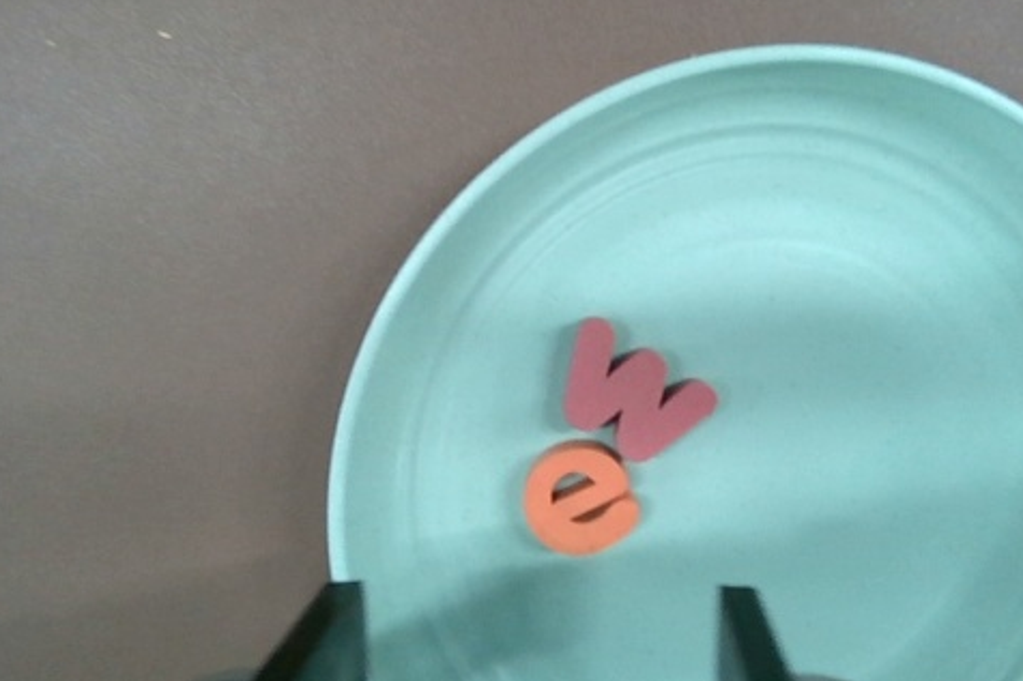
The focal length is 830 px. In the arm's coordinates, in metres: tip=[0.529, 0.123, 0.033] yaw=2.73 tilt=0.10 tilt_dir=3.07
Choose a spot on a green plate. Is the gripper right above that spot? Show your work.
Green plate: at (940, 342)
Spot straight below the gripper: (541, 565)
Offset right in the picture: about 0.096 m
Offset up in the picture: about 0.051 m
Picture right, in the arm's axes = (cos(yaw), sin(yaw)) = (cos(2.73), sin(2.73)) = (-0.916, 0.400)
Picture up, in the arm's axes = (-sin(yaw), cos(yaw)) = (-0.400, -0.916)
Move = offset right * picture right + offset up * picture up = 0.096 * (-0.916, 0.400) + 0.051 * (-0.400, -0.916) = (-0.108, -0.008) m
Target = tip + move = (0.529, 0.123) + (-0.108, -0.008) = (0.421, 0.115) m
Distance to move = sqrt((-0.108)^2 + (-0.008)^2) = 0.108 m
Lined up (within 0.02 m)? 0.108 >= 0.02, so no
